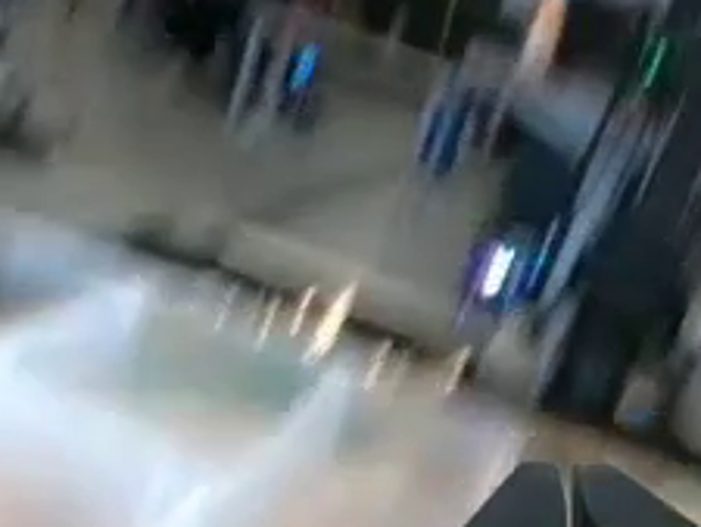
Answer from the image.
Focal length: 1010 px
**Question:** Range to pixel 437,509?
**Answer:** ~54.3 centimetres.

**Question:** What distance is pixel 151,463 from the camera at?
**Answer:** ~39.7 centimetres.

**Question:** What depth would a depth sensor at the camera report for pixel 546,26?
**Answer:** ~306.9 centimetres.

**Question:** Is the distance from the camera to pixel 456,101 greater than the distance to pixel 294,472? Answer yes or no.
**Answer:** Yes.

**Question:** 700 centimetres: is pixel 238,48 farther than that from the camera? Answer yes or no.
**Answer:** No.

